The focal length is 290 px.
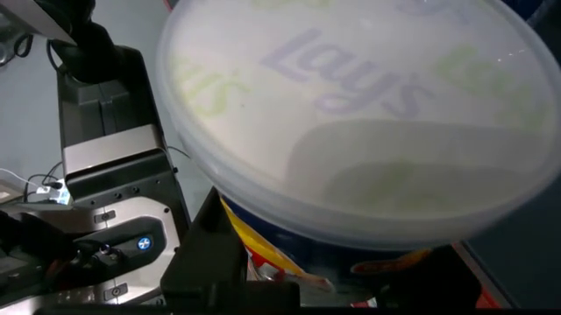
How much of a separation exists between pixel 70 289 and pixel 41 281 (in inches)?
1.52

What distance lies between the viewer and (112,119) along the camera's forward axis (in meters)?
0.470

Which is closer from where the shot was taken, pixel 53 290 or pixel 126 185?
pixel 53 290

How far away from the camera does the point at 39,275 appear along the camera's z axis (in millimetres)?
321

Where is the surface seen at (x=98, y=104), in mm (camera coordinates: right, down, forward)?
(-303, -90, 478)

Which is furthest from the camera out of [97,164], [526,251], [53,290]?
[97,164]

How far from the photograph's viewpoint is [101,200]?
425 mm

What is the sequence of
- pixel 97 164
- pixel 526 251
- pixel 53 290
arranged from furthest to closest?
pixel 97 164
pixel 53 290
pixel 526 251

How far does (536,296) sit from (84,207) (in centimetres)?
51.0

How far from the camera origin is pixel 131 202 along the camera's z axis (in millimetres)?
419

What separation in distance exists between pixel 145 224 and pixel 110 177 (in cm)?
9.4

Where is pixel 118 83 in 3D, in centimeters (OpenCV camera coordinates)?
(-28.3, -13.1, 50.1)

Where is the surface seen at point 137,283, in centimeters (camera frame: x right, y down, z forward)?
(-18.5, 16.1, 37.1)

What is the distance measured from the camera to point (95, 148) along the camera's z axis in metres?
0.443

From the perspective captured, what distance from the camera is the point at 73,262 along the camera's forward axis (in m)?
0.355

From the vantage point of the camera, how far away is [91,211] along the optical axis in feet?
1.336

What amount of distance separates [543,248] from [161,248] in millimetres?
406

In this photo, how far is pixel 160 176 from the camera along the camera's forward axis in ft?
1.476

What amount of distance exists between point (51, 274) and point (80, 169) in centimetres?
15.5

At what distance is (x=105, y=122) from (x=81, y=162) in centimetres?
7.5

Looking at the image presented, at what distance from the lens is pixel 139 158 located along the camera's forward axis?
1.460 feet

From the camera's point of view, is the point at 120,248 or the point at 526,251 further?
the point at 120,248
